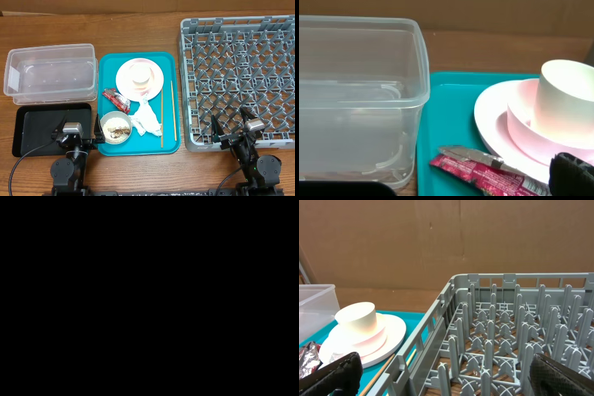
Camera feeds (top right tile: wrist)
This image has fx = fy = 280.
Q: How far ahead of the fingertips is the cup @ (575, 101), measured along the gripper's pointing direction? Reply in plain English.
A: Measured along the approach axis, the fingertips are short of the cup @ (575, 101) by 14.9 centimetres.
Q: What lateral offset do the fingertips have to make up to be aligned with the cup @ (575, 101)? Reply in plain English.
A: In the left-right direction, the cup @ (575, 101) is displaced from the claw by 14.8 centimetres right.
